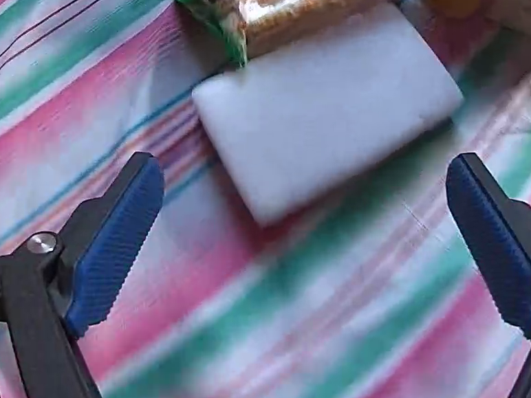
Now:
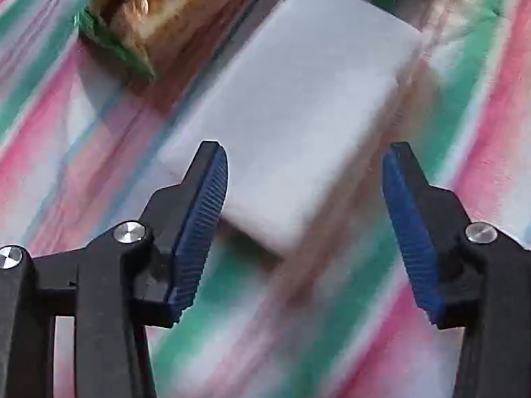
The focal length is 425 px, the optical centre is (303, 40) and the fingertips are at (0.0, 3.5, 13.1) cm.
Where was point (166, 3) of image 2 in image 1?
out of view
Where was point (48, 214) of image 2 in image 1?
[91, 180]
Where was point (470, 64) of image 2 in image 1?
[528, 160]
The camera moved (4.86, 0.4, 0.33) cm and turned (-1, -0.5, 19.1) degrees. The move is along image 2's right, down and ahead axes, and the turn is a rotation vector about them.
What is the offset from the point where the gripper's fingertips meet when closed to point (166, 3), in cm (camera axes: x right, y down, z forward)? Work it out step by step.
Same point in image 1: out of view, so can't triangulate
Depth ≈ 17.4 cm
Right of the camera ≈ -5.9 cm
Down from the camera ≈ -1.6 cm
From the fingertips = (right, down, depth) − fingertips = (-5.9, -1.6, 17.4) − (0.0, 3.5, 13.1) = (-5.9, -5.1, 4.3) cm
Would the fingertips close on that exact spot? no
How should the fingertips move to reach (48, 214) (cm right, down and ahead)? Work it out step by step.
Same point in image 1: (91, 180)
Lens distortion: too large to triangulate
Depth ≈ 15.1 cm
Right of the camera ≈ -11.3 cm
Down from the camera ≈ 7.7 cm
From the fingertips = (right, down, depth) − fingertips = (-11.3, 7.7, 15.1) − (0.0, 3.5, 13.1) = (-11.3, 4.2, 2.0) cm
Would the fingertips close on that exact spot? no
